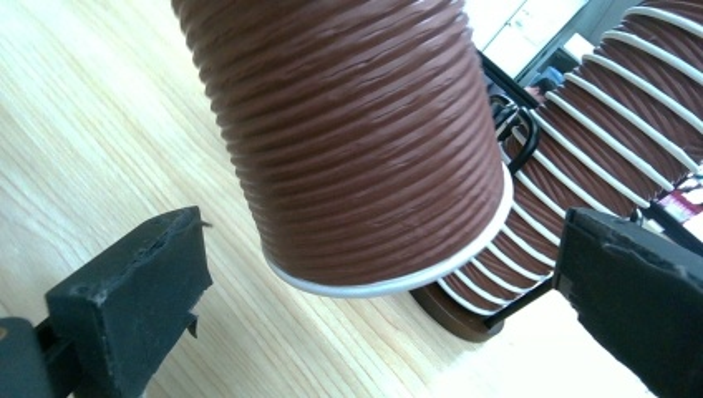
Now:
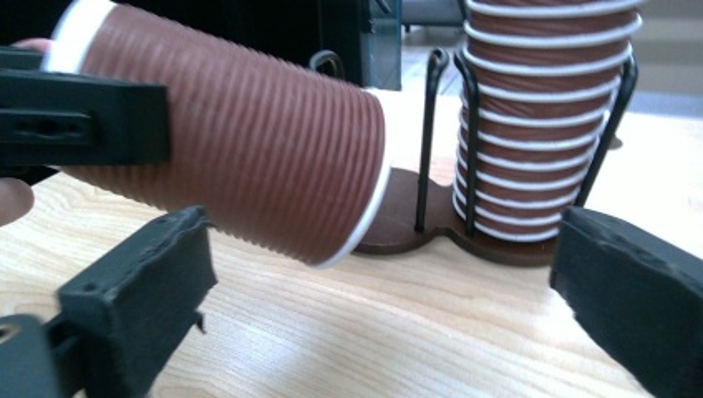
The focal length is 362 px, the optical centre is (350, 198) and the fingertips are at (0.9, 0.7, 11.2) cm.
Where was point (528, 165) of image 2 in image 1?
[522, 241]
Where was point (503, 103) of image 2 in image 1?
[543, 175]
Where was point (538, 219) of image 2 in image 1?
[487, 294]
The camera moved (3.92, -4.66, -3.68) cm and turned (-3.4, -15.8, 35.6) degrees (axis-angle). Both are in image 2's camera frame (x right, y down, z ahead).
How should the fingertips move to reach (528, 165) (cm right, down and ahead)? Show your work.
Match in image 1: (522, 241)
Lens distortion: small
Without the rotation = (522, 241) rotated by (3.4, 15.8, -35.6) degrees = (645, 63)
Shift in x = 645 - 528 = 117 px
Pixels from centre = 645 - 350 = 295 px
Depth = (focal length * move right - pixels from centre * move ahead) / shift = (362 * 3.92 - 295 * (-3.68)) / 117 = (1419.04 - (-1085.6)) / 117 = 2504.64 / 117 = 21.4 cm
Right of the camera = (x - centre x) * depth / focal length = (528 - 350) * 21.4 / 362 = 10.5 cm
Down from the camera = (y - centre y) * depth / focal length = (165 - 198) * 21.4 / 362 = -2.0 cm
From the fingertips = (right, down, depth) - fingertips = (10.5, -2.0, 21.4) - (0.9, 0.7, 11.2) = (9.6, -2.7, 10.2) cm
Between the fingers? no
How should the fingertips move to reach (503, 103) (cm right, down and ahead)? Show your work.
Match in image 1: (543, 175)
Lens distortion: small
Without the rotation = (543, 175) rotated by (3.4, 15.8, -35.6) degrees = (622, -19)
Shift in y = -19 - 103 = -122 px
Pixels from centre = -19 - 198 = -217 px
Depth = (focal length * move down - pixels from centre * move ahead) / shift = (362 * (-4.66) - (-217) * (-3.68)) / (-122) = (-1686.92 - 798.56) / (-122) = -2485.48 / (-122) = 20.4 cm
Right of the camera = (x - centre x) * depth / focal length = (503 - 350) * 20.4 / 362 = 8.6 cm
Down from the camera = (y - centre y) * depth / focal length = (103 - 198) * 20.4 / 362 = -5.4 cm
From the fingertips = (right, down, depth) - fingertips = (8.6, -5.4, 20.4) - (0.9, 0.7, 11.2) = (7.7, -6.1, 9.2) cm
Between the fingers? no
